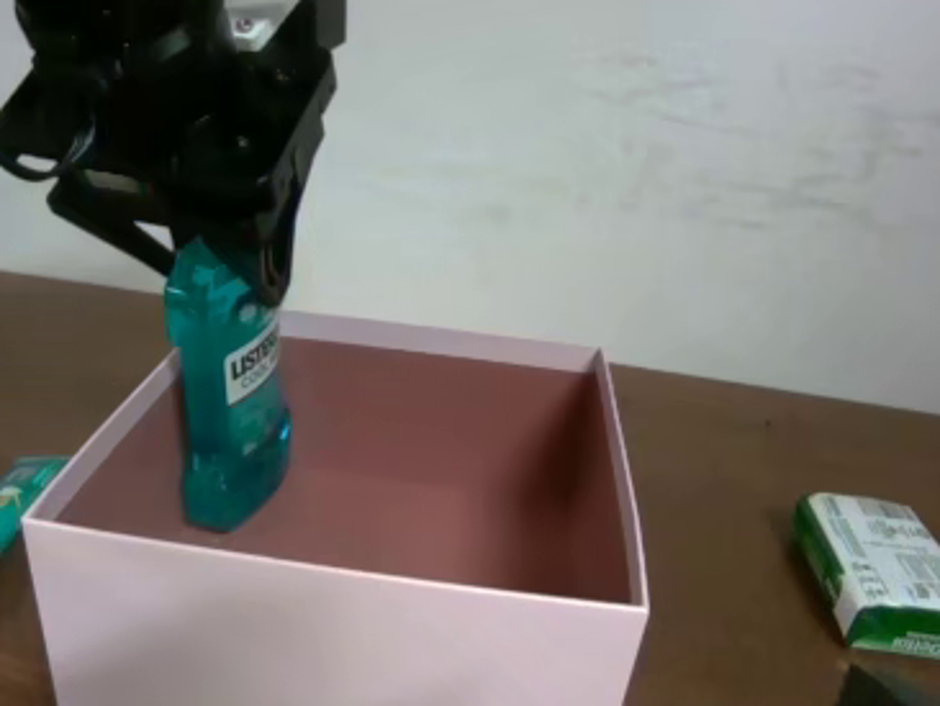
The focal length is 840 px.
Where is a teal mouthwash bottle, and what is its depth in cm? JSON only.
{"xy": [222, 324], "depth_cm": 33.6}
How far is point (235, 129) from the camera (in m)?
0.265
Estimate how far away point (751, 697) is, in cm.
33.4
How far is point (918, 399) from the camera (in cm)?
58.0
